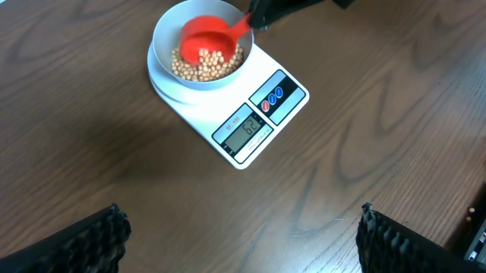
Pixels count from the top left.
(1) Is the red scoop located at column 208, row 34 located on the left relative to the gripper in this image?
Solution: yes
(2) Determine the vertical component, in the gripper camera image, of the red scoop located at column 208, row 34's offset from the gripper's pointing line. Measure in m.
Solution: up: 0.054
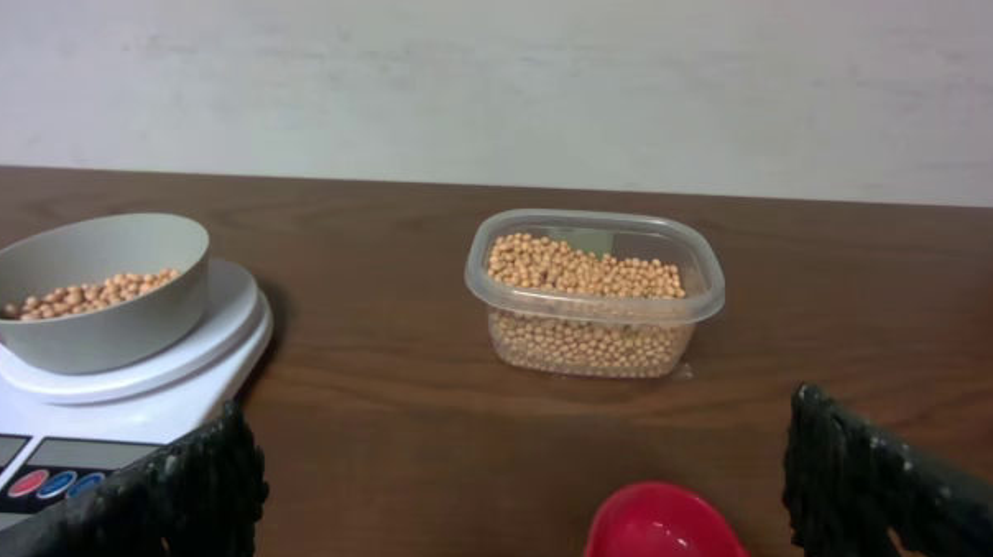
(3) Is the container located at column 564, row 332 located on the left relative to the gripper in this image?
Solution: no
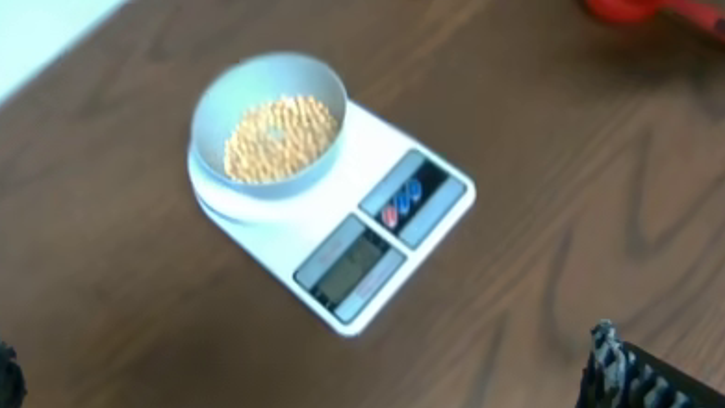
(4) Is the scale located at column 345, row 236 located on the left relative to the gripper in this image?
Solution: no
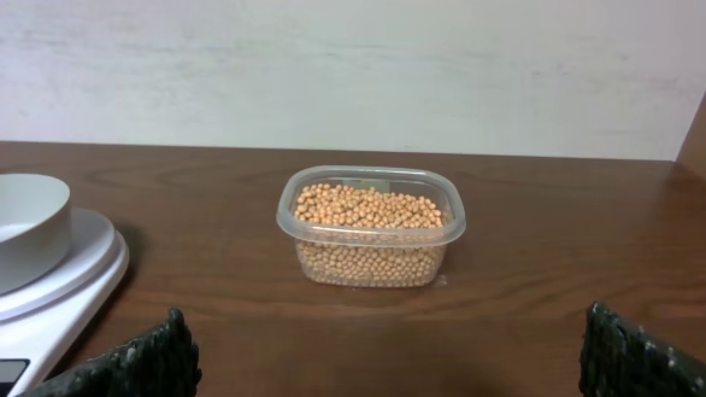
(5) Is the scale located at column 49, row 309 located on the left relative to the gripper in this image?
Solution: yes
